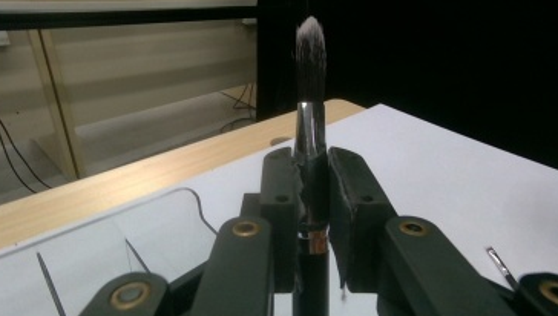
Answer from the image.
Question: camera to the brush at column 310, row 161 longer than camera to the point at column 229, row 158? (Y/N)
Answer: N

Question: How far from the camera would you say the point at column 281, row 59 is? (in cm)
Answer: The camera is 138.8 cm from the point at column 281, row 59.

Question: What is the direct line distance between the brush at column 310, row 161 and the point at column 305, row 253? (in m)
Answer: Best guess: 0.025 m.

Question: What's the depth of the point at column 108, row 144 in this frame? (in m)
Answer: 1.631 m.

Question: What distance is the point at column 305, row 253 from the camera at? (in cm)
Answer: Approximately 9.1 cm.

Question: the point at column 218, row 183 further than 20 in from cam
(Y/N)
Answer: N

